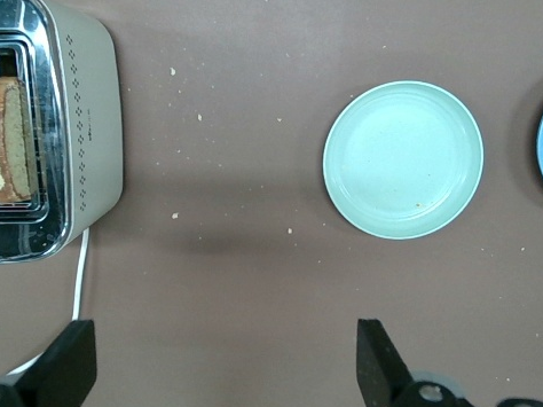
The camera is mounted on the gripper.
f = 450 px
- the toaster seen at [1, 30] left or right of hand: Left
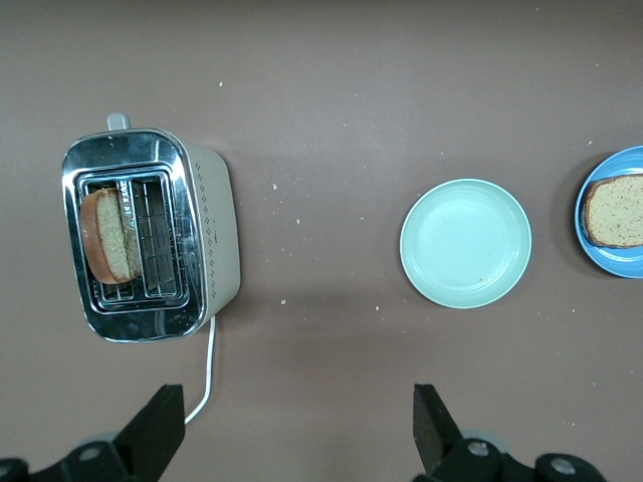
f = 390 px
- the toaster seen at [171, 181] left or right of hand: Left
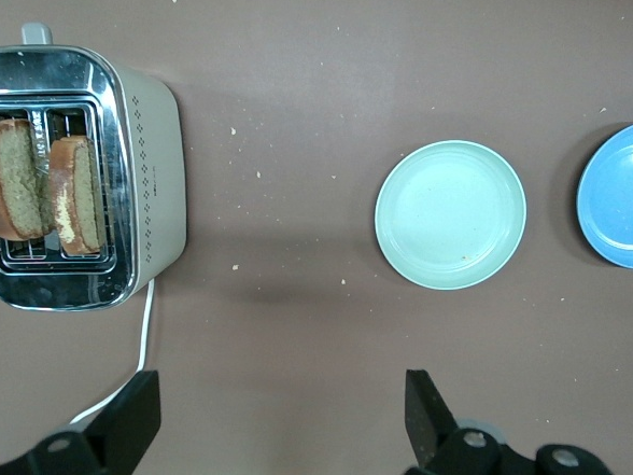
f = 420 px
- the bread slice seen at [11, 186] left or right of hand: Left
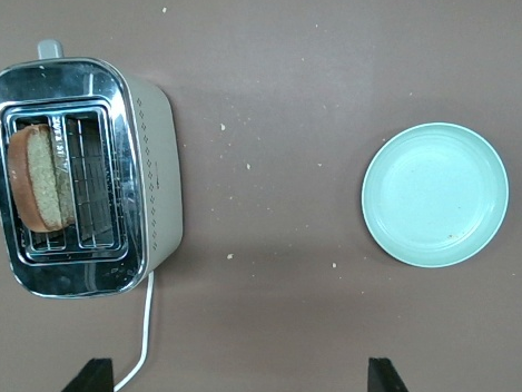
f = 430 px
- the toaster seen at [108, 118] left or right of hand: Left
